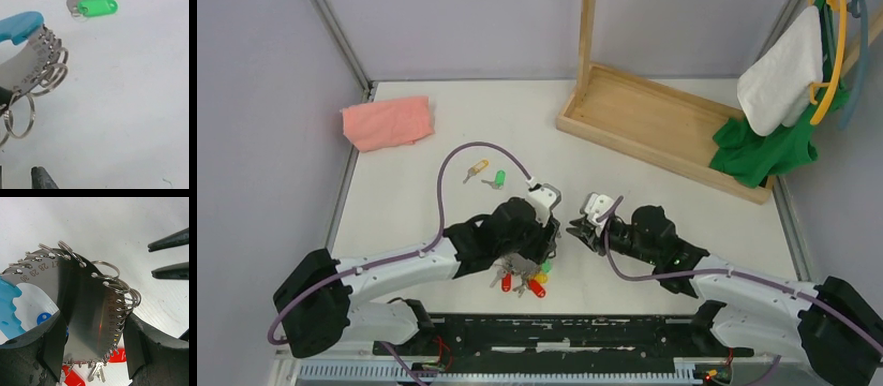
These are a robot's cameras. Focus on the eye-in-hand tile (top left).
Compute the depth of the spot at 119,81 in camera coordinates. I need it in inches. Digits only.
14
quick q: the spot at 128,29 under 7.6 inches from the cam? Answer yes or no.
No
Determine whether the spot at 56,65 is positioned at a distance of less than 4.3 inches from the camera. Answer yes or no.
No
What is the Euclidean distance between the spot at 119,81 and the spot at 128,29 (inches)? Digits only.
3
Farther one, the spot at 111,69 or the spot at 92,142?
spot at 111,69
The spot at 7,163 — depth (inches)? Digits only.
11
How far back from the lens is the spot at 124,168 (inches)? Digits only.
12
